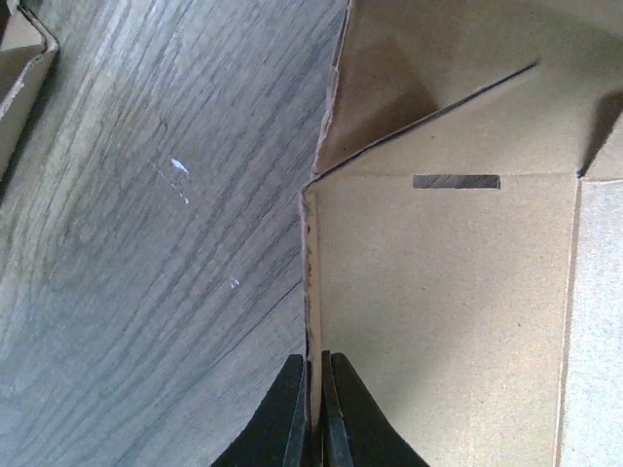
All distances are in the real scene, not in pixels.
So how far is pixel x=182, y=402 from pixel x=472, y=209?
179 millimetres
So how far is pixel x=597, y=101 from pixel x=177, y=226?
180 millimetres
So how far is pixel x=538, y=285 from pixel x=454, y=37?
93 millimetres
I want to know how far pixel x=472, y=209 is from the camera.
138 millimetres
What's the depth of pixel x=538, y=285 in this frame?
135 millimetres
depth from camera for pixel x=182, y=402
209 millimetres
